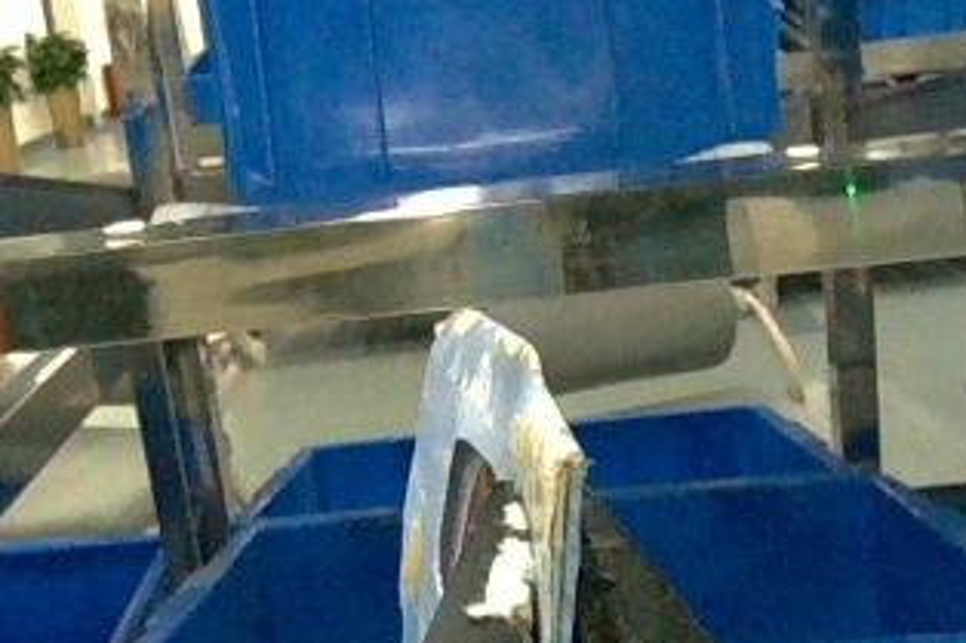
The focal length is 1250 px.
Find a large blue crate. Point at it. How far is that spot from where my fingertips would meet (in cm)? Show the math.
Where the fingertips would meet: at (538, 525), depth ≈ 10.0 cm
Large blue crate: at (567, 23), depth ≈ 71.9 cm
Ahead = object depth - fingertip depth = 71.9 - 10.0 = 61.9 cm
Right of the fingertips ≈ 7.0 cm
Down from the fingertips ≈ -15.1 cm
Distance = √(ahead² + right² + down²) = √(61.9² + 7.0² + (-15.1)²) = 64.1 cm
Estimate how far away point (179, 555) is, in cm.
125.6
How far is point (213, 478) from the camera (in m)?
1.236
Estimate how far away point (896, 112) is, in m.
0.938
